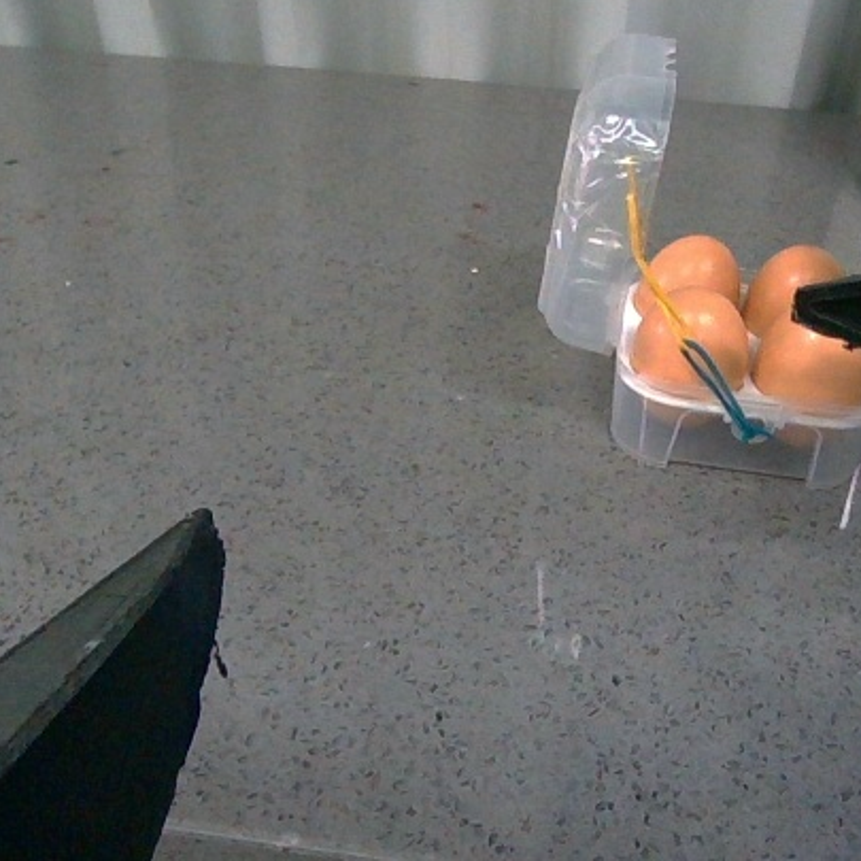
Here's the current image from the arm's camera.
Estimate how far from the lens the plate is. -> I don't see any plate in this image.
